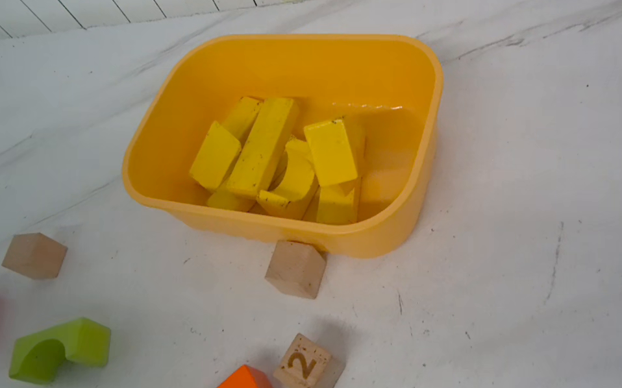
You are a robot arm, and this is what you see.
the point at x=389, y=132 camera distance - 0.384 m.
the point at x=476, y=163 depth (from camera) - 0.339 m.
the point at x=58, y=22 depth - 0.683 m.
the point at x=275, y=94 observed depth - 0.447 m.
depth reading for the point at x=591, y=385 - 0.229 m.
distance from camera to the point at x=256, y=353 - 0.328 m.
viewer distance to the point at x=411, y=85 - 0.366 m.
